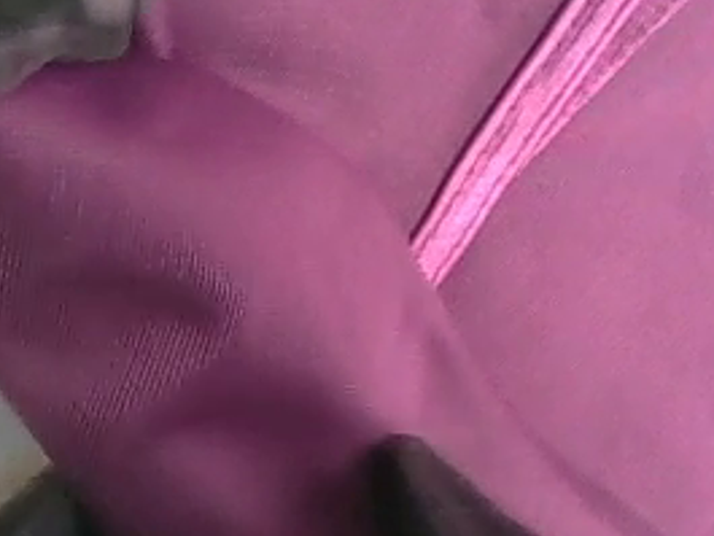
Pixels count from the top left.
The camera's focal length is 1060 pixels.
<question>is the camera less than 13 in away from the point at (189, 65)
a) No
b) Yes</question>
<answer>b</answer>
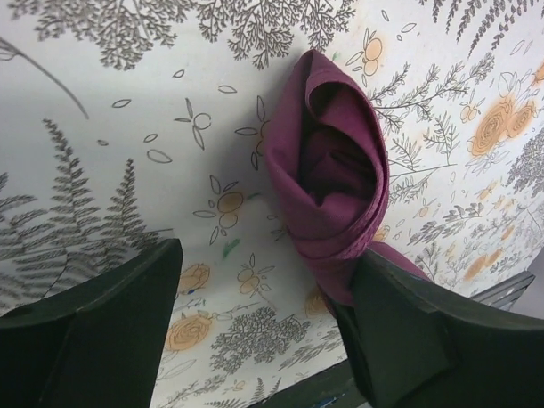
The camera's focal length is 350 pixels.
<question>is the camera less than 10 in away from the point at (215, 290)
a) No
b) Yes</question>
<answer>b</answer>
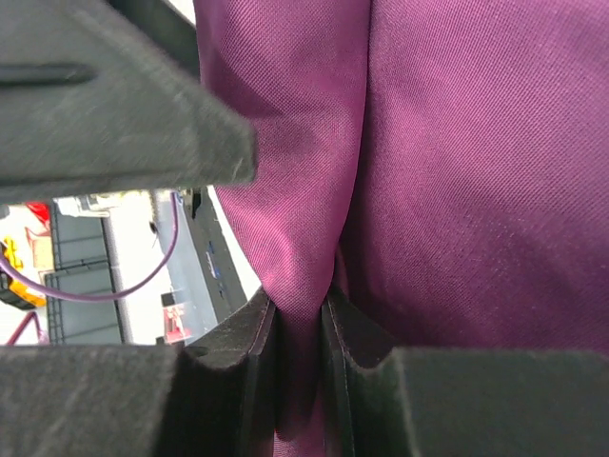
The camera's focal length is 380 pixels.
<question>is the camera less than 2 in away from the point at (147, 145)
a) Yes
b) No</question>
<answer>b</answer>
